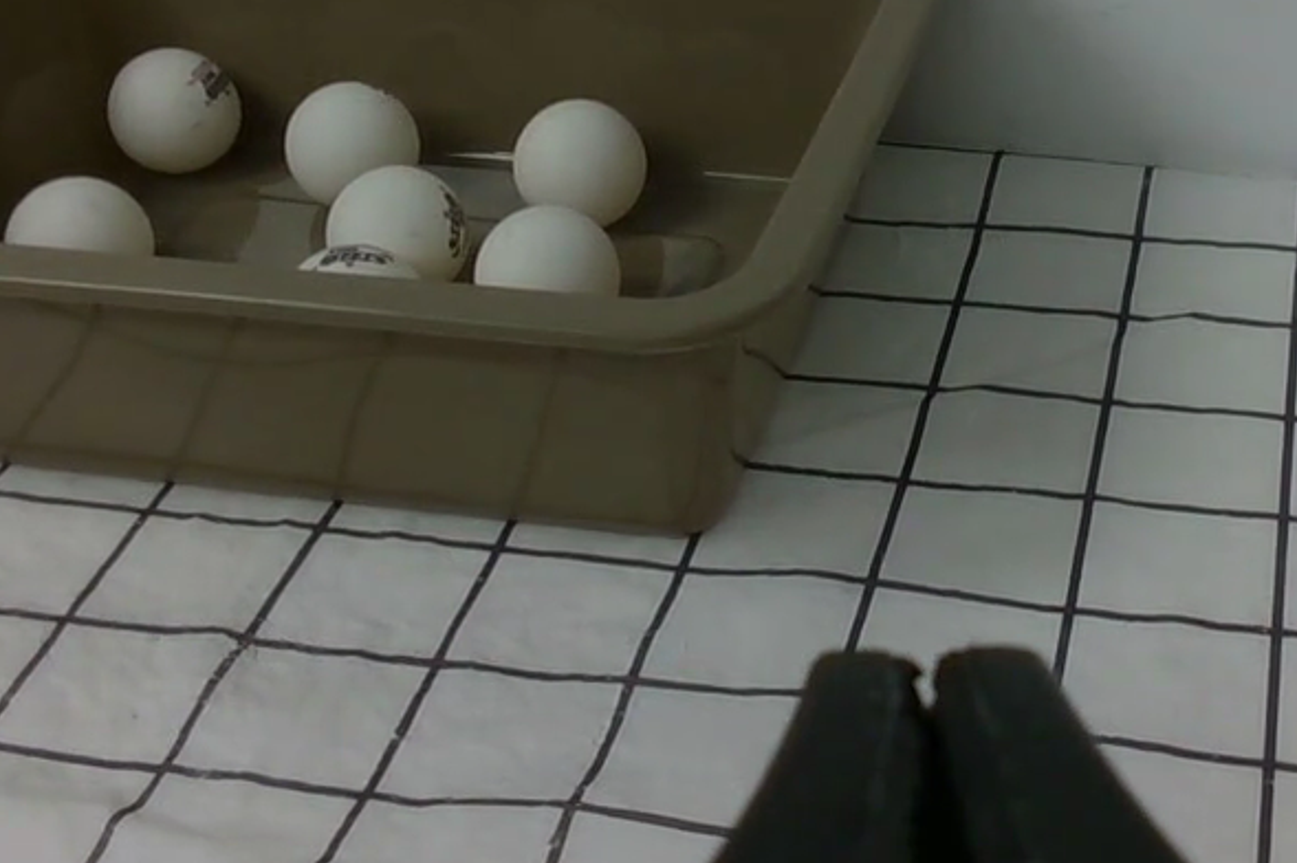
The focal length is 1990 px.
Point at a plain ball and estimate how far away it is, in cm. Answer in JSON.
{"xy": [168, 100], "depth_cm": 62.7}
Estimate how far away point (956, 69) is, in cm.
63.1
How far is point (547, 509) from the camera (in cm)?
49.9
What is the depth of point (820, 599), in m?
0.480
